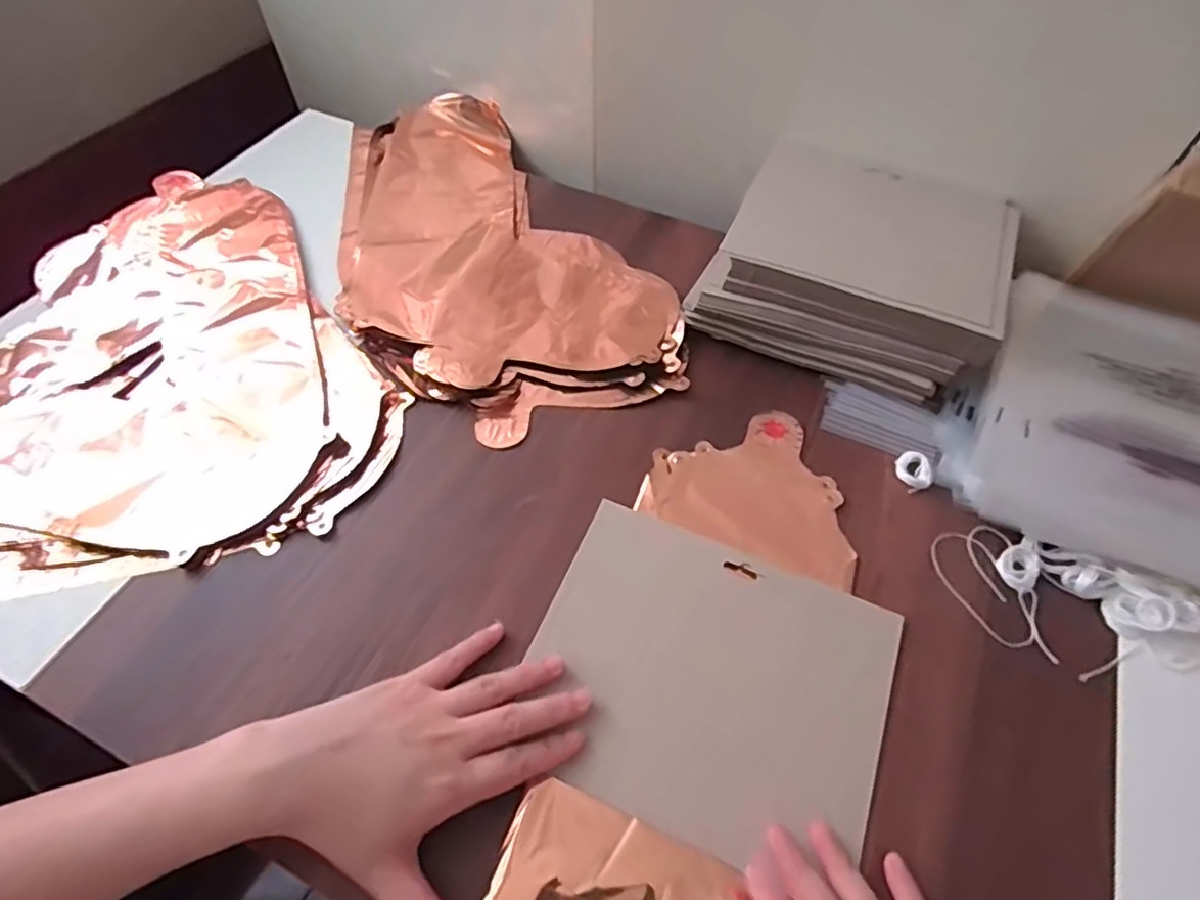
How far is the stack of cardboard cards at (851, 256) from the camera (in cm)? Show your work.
Opposite edges: (720, 243), (1004, 330)
Real span ≈ 24.2 cm
Span in the image = √((1004 - 720)² + (330 - 243)²) = 297 px
Focal length ≈ 630 px
Depth = focal length × real span / span in the image = 630 × 24.2 / 297 = 51.3 cm
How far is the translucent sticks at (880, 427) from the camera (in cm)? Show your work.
Opposite edges: (823, 409), (939, 448)
Real span ≈ 9.0 cm
Span in the image = √((939 - 823)² + (448 - 409)²) = 122 px
Depth = focal length × real span / span in the image = 630 × 9.0 / 122 = 46.5 cm
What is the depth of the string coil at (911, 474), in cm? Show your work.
Opposite edges: (912, 450), (912, 493)
Real span ≈ 2.9 cm
Span in the image = 493 - 450 = 43 px
Depth = focal length × real span / span in the image = 630 × 2.9 / 43 = 42.5 cm
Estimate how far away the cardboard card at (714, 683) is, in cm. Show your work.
Opposite edges: (536, 630), (878, 765)
Real span ≈ 21.3 cm
Span in the image = √((878 - 536)² + (765 - 630)²) = 368 px
Depth = focal length × real span / span in the image = 630 × 21.3 / 368 = 36.5 cm
